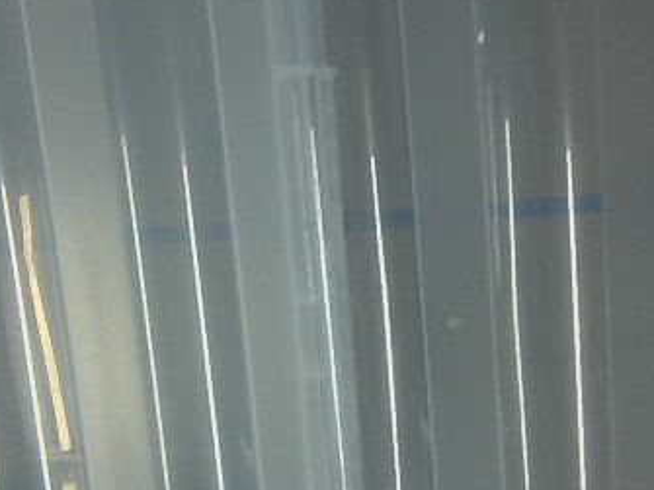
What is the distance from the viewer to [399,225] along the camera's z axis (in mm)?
306

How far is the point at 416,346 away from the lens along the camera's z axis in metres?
0.314

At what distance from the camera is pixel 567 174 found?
0.975ft

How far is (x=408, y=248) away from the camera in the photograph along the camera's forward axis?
1.009 feet

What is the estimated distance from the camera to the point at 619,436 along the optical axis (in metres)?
0.312
